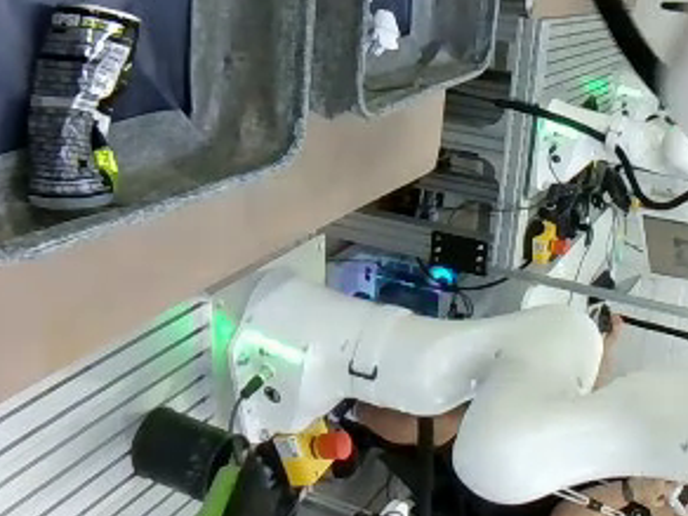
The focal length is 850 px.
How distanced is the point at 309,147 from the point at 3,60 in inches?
14.18

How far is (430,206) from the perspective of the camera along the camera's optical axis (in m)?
2.165

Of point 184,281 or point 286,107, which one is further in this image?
point 184,281

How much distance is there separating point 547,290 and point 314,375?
1199mm

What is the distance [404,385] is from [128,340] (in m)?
0.294

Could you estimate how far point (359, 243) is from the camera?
223.5 cm

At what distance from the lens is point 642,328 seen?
3490 millimetres

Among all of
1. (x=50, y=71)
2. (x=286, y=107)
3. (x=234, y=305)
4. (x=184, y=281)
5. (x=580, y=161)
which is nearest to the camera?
(x=50, y=71)

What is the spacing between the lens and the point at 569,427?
0.799 metres

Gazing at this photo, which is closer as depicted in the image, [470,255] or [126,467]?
[126,467]

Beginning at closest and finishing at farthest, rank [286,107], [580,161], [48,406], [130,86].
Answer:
[130,86], [286,107], [48,406], [580,161]

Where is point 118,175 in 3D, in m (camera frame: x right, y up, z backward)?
(-0.146, 0.053, -0.540)

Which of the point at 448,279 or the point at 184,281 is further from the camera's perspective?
the point at 448,279

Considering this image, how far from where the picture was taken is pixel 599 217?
2.325 meters

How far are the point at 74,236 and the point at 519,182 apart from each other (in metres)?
1.605

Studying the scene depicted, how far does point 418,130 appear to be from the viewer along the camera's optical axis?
38.01 inches

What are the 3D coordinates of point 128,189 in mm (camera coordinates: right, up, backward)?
(-135, 42, -522)

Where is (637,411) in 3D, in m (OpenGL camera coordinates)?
(0.282, -0.149, -0.785)

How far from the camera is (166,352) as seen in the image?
893 millimetres

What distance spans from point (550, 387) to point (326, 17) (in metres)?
0.429

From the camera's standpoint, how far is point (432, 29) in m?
0.884

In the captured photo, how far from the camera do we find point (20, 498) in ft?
2.379

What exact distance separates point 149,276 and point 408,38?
40.4 centimetres
